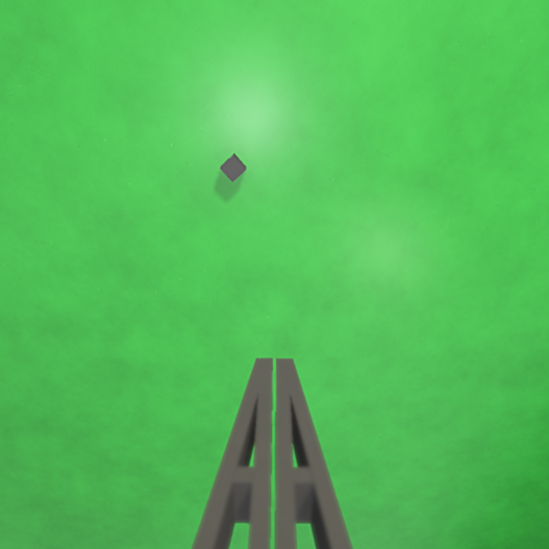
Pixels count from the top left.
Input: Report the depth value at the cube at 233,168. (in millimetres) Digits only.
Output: 358
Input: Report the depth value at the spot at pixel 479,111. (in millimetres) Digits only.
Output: 360
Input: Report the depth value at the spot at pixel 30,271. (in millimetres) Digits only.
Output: 412
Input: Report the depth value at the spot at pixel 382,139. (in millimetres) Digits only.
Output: 368
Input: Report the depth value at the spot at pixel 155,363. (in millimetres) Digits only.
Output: 466
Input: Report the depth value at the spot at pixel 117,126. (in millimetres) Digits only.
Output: 356
